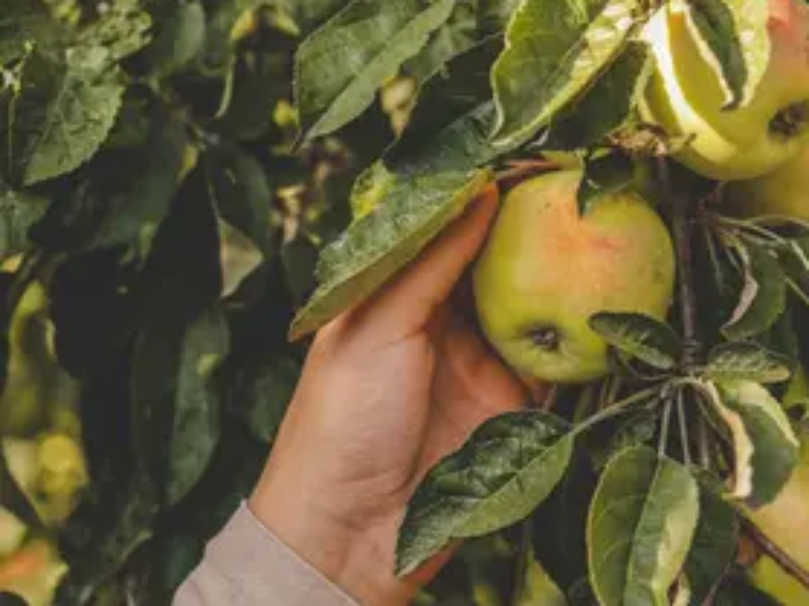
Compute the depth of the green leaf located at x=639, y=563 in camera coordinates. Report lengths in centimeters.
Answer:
Roughly 82.6 centimeters.
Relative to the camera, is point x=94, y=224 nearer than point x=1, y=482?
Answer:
Yes.
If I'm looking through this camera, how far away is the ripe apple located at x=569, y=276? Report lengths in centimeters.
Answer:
Roughly 92.3 centimeters.
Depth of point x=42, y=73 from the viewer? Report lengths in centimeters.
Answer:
Roughly 101.3 centimeters.
